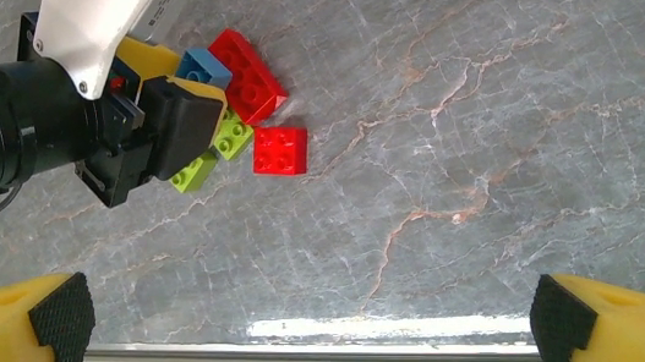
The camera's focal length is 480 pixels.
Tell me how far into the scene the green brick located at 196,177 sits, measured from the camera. 35.3 cm from the camera.
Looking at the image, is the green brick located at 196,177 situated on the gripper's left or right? I'd say left.
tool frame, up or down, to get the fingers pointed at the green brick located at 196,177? It's down in the gripper's frame.
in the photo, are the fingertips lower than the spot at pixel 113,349 No.
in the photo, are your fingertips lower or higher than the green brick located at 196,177 The fingertips are lower in the photo.
